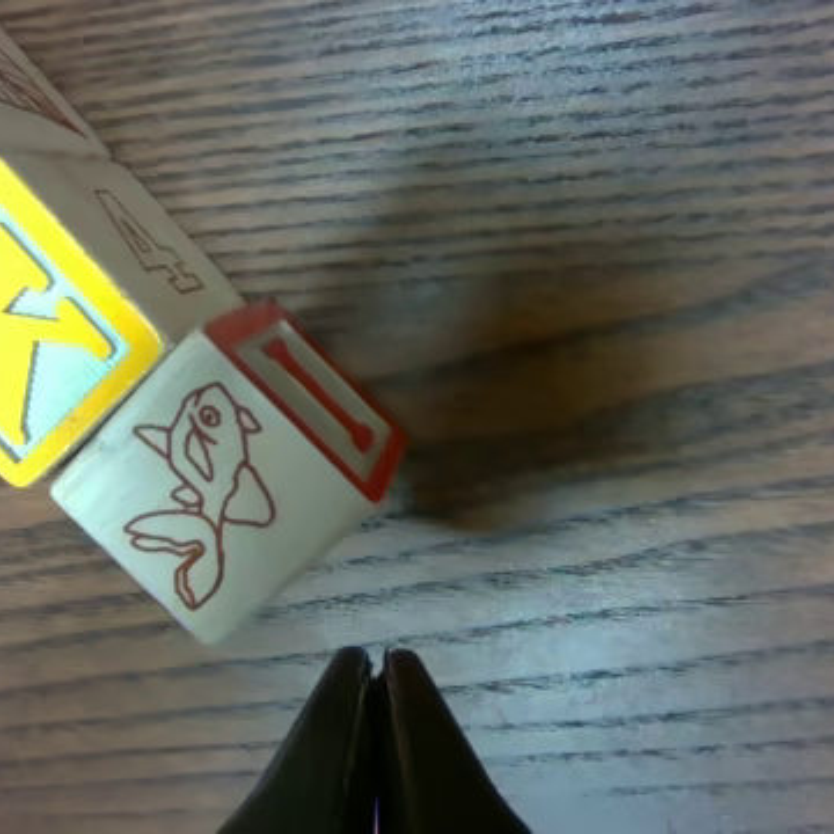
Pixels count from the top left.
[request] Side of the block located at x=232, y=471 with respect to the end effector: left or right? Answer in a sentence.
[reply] To reach the block located at x=232, y=471, the hand has to go left.
